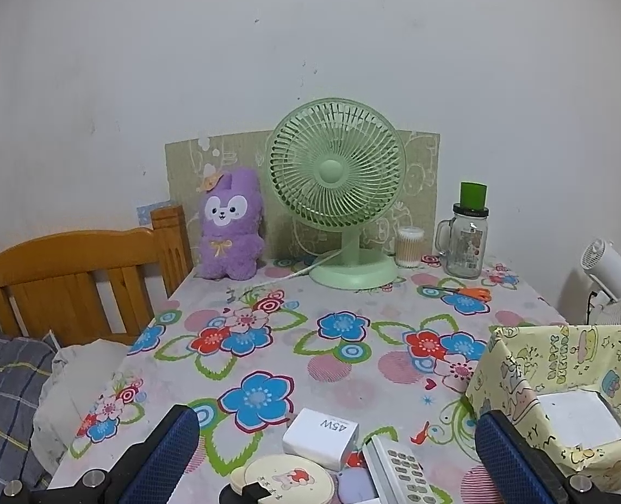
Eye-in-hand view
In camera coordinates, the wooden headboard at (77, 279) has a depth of 73 centimetres.
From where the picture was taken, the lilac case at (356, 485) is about 21 centimetres away.
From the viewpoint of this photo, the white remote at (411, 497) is 18 centimetres away.
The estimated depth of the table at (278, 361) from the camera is 40 centimetres.
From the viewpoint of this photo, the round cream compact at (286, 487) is 20 centimetres away.
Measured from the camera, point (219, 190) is 66 centimetres away.
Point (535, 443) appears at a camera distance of 16 centimetres.
